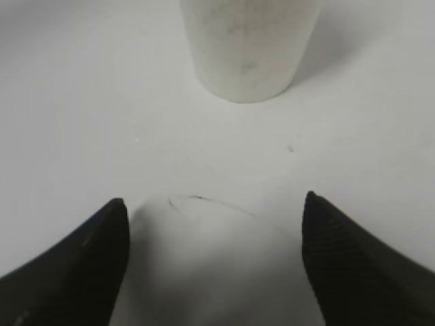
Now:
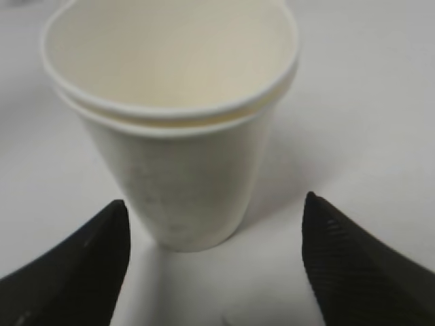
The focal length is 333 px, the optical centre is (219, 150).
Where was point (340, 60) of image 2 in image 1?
out of view
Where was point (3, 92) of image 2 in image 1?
out of view
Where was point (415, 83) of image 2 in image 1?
out of view
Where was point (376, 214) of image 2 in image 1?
[408, 72]
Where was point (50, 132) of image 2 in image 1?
[97, 19]
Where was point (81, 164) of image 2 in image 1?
[135, 45]
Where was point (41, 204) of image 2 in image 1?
[108, 77]
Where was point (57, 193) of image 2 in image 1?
[120, 68]
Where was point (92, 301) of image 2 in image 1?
on the gripper
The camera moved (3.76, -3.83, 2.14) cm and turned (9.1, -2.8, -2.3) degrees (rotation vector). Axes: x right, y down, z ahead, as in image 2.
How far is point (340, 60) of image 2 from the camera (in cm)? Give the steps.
Same point in image 1: out of view, so can't triangulate
Depth by eye ≈ 24.1 cm
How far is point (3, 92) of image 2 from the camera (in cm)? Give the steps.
Same point in image 1: out of view, so can't triangulate
Depth by eye ≈ 22.3 cm
